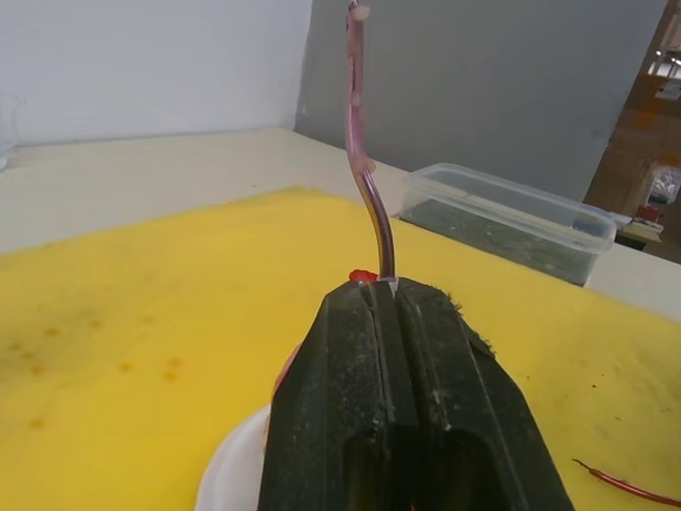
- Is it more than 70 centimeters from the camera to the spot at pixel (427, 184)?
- nope
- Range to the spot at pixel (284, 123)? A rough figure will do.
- The depth is 95 centimeters.
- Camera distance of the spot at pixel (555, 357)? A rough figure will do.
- The camera is 32 centimeters from the spot at pixel (555, 357).
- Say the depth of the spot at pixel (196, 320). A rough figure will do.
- Around 28 centimeters.
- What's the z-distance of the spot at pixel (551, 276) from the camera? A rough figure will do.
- Looks like 45 centimeters.
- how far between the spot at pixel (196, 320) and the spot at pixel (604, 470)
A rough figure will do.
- Looks like 23 centimeters.
